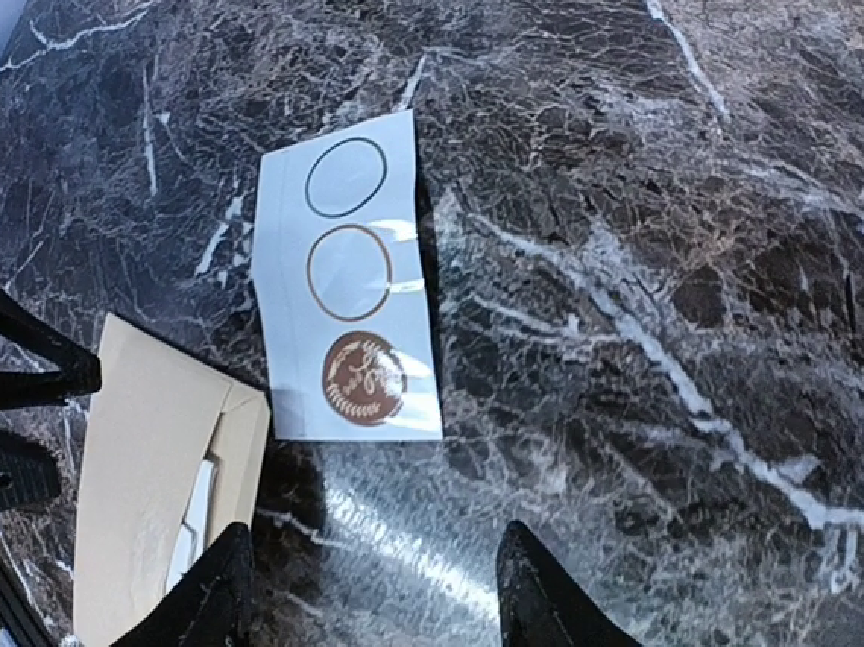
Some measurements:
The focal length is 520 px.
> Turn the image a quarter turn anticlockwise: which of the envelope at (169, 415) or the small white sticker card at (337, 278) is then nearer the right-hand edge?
the envelope
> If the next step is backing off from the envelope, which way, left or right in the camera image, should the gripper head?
right
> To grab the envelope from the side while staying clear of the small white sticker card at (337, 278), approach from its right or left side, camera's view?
left
